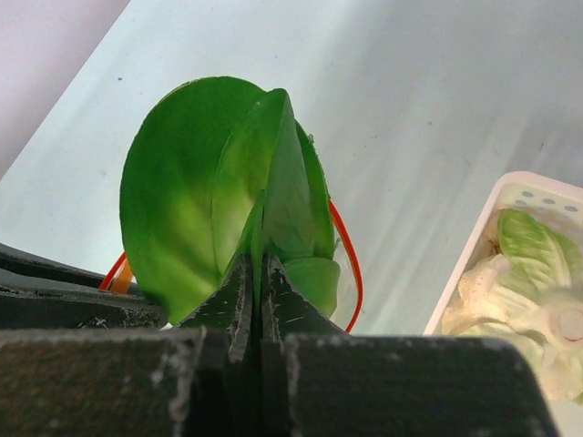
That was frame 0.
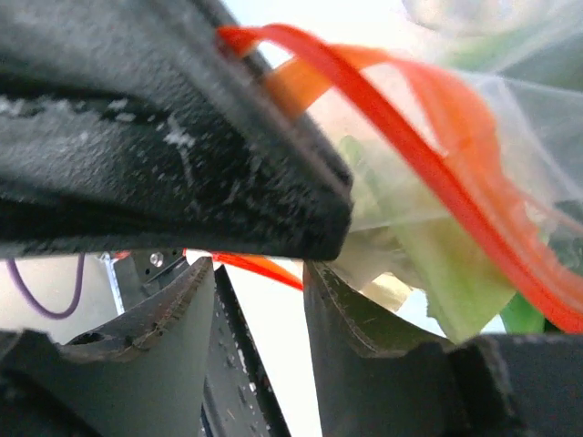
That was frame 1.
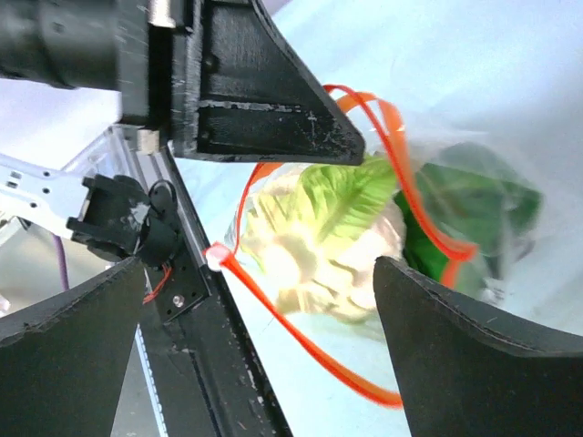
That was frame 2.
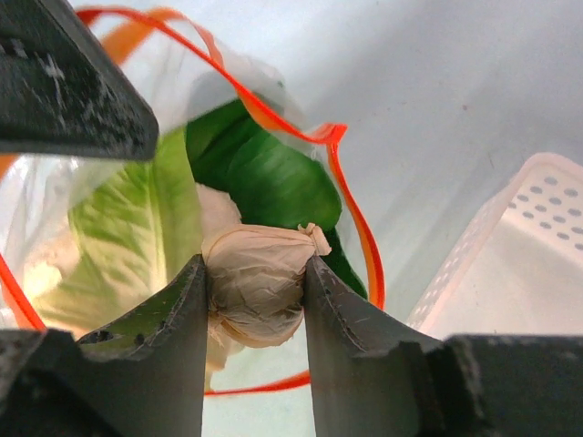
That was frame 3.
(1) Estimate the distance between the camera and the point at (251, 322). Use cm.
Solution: 13.0 cm
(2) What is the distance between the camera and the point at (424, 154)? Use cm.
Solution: 36.9 cm
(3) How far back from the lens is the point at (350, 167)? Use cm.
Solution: 36.3 cm
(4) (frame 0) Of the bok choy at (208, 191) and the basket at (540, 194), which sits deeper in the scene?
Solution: The basket
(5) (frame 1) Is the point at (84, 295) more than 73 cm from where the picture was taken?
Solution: Nope
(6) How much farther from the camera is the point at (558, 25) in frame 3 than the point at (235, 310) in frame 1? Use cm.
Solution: 6.8 cm
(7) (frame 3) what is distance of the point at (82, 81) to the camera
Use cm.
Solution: 8.8 cm
